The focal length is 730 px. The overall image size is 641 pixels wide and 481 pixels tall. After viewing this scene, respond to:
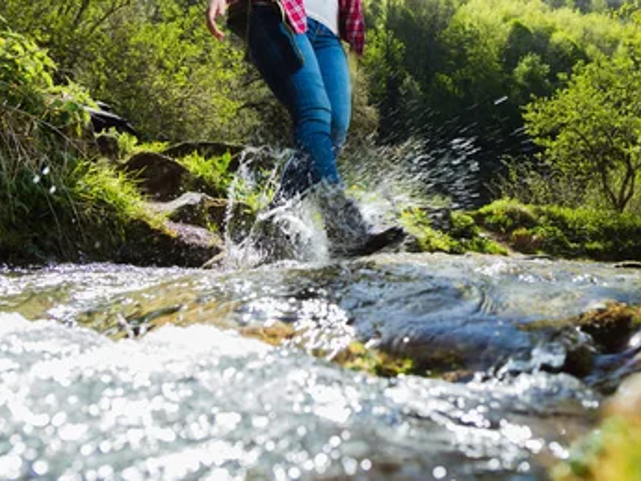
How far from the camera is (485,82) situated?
45076mm

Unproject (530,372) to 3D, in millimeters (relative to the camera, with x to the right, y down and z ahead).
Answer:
(474, 298, 1630)

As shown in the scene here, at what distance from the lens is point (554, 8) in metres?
70.8

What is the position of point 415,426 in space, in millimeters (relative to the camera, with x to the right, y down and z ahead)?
(167, 326, 1274)

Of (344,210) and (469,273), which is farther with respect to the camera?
(344,210)

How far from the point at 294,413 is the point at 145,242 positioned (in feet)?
11.5

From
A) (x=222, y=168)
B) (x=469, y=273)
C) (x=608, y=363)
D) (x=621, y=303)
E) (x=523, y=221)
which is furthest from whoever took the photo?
(x=523, y=221)

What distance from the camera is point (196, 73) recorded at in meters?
15.3

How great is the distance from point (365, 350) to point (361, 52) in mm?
3266

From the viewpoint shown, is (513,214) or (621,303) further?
(513,214)

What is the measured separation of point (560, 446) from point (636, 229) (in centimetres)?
1083

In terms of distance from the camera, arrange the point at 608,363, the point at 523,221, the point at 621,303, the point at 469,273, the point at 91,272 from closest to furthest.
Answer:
the point at 608,363 < the point at 621,303 < the point at 469,273 < the point at 91,272 < the point at 523,221

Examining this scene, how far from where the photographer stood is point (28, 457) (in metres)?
1.10

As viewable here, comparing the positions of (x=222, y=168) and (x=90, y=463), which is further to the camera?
(x=222, y=168)

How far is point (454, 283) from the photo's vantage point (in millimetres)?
2583

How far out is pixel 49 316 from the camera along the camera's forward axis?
7.96 ft

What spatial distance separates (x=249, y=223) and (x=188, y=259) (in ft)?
2.76

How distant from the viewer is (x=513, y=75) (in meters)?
46.6

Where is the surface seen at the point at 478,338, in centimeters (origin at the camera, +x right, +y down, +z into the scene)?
(40, 25, 184)

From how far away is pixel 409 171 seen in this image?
8.23m

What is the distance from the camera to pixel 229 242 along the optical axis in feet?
15.5

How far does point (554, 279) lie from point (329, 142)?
1.56 metres

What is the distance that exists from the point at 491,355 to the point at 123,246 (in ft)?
10.5
